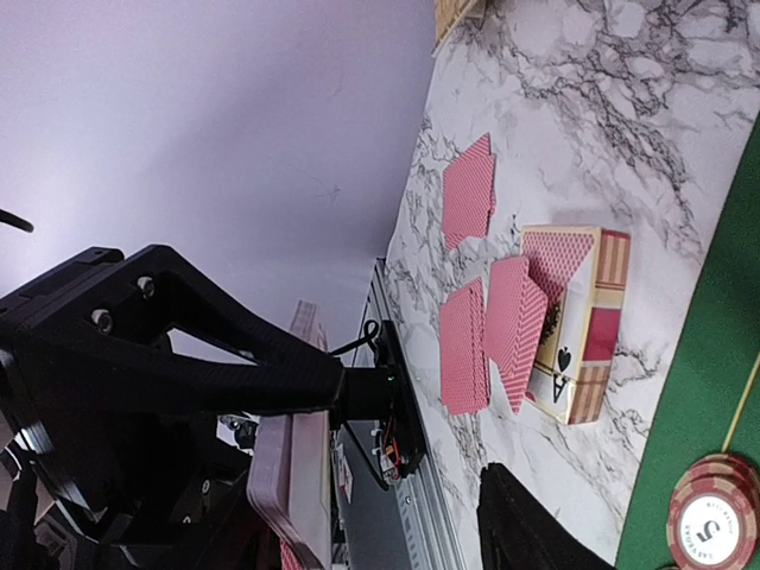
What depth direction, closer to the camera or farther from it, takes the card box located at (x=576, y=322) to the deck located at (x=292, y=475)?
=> Closer
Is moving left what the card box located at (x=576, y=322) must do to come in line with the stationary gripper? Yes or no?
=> Yes
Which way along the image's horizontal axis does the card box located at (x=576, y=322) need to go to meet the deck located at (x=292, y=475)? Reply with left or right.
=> Left
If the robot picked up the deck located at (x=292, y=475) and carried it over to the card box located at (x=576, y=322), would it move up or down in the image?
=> Up
